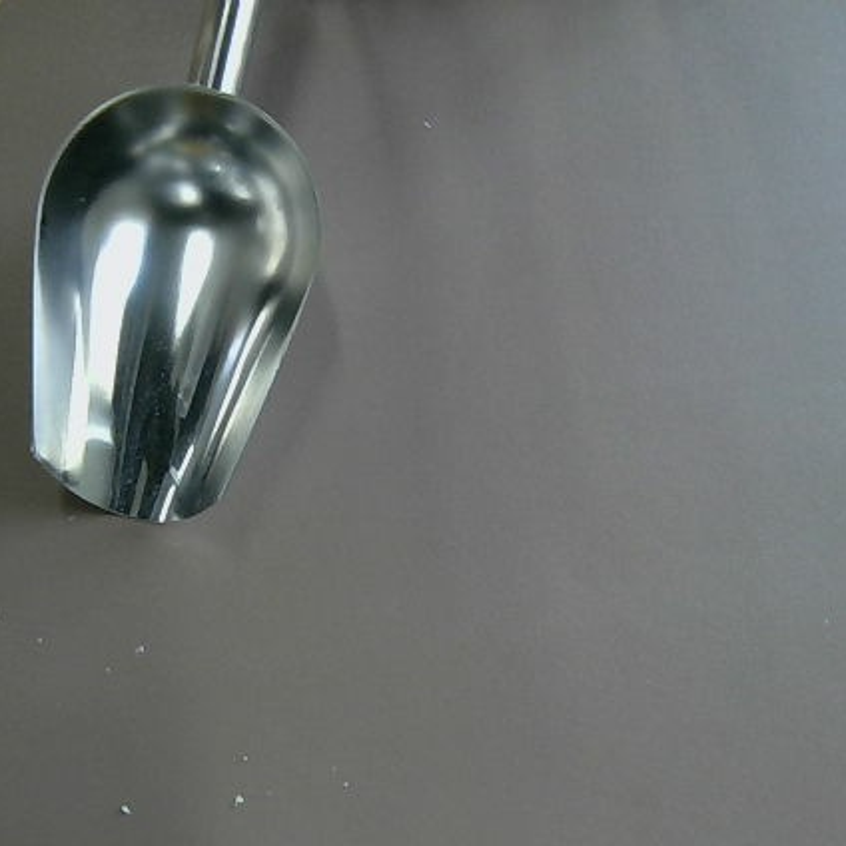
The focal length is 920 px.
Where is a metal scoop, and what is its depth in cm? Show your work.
Pixel: (174, 300)
Opposite edges: (175, 86), (175, 519)
Span in the image = 519 - 86 = 433 px
Physical span ≈ 15.0 cm
Depth = focal length · physical span / span in the image = 920 · 15.0 / 433 = 31.9 cm
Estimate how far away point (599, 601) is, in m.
0.34
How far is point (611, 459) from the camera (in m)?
0.35
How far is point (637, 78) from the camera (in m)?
0.37
